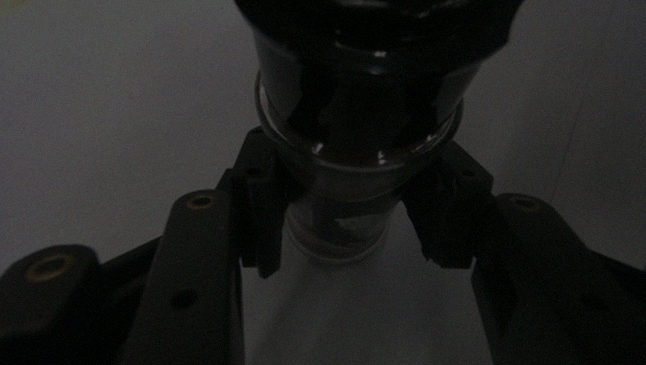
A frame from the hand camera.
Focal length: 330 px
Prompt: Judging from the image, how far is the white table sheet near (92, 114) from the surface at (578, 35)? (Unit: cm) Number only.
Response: 26.4

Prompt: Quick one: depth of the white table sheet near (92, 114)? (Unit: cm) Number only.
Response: 15.7

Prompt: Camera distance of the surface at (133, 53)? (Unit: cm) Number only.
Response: 17.5

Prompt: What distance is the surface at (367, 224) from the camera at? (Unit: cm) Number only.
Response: 8.3

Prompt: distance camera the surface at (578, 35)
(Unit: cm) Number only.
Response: 18.9

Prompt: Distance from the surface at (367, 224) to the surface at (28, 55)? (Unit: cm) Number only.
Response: 20.4

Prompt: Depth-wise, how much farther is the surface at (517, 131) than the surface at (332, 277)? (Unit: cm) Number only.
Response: 3.2

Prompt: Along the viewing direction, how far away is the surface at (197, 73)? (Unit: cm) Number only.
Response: 17.0

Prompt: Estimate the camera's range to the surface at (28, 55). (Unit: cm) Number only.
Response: 17.3

